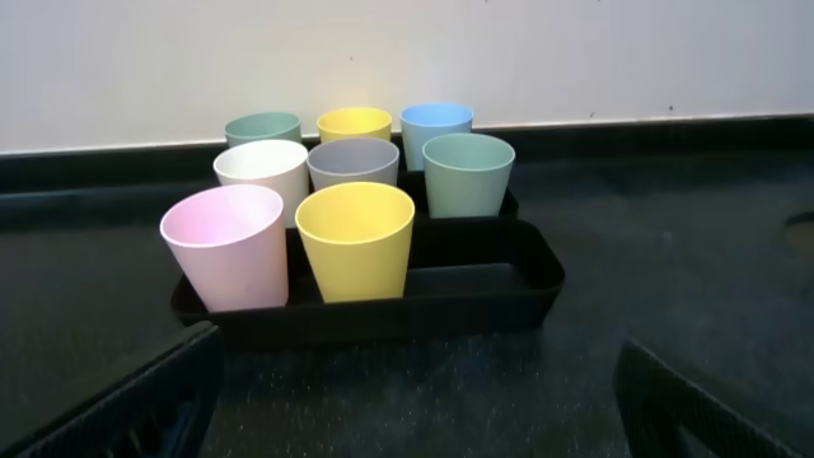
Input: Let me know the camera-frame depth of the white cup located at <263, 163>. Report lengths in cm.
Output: Around 36.1 cm.
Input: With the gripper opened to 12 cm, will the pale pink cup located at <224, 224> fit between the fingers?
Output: yes
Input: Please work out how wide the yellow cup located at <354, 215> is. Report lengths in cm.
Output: My estimate is 6.6 cm.
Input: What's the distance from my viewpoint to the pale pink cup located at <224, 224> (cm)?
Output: Maybe 30.0 cm.
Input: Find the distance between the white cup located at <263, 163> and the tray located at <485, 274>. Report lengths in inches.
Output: That's roughly 8.4 in.
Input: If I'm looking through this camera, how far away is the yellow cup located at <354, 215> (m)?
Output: That's 0.304 m.
